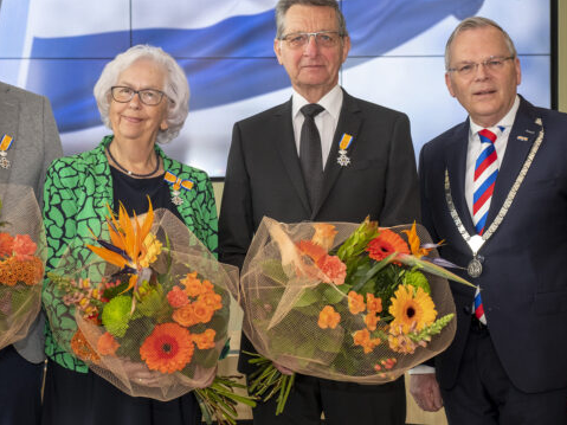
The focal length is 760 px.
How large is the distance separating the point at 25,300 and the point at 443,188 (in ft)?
4.46

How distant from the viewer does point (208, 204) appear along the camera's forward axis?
2.27 metres

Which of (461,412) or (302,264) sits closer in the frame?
(302,264)

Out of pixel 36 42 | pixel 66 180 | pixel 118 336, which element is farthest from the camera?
pixel 36 42

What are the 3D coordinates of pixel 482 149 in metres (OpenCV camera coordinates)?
(0.62, -0.20, 2.46)

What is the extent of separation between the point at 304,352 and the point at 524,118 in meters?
1.10

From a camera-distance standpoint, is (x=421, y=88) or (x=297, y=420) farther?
(x=421, y=88)

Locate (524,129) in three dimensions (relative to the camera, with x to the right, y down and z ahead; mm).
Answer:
(740, -256, 2409)

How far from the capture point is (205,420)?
2.09 m

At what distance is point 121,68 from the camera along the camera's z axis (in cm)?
224

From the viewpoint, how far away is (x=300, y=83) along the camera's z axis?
94.8 inches

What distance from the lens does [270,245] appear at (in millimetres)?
1886

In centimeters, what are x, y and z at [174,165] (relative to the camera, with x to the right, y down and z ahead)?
(-33, -14, 227)

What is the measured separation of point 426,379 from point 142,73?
1297 mm

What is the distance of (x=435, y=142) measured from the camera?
2.62 meters

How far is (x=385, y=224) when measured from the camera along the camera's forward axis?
2299mm

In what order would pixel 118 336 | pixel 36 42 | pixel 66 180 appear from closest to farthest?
pixel 118 336 < pixel 66 180 < pixel 36 42

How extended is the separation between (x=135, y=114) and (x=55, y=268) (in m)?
0.52

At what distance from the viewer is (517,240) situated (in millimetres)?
2290

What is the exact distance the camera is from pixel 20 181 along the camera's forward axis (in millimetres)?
2209

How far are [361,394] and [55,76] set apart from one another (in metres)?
3.98

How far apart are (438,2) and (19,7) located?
304 cm

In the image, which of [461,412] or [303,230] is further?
[461,412]
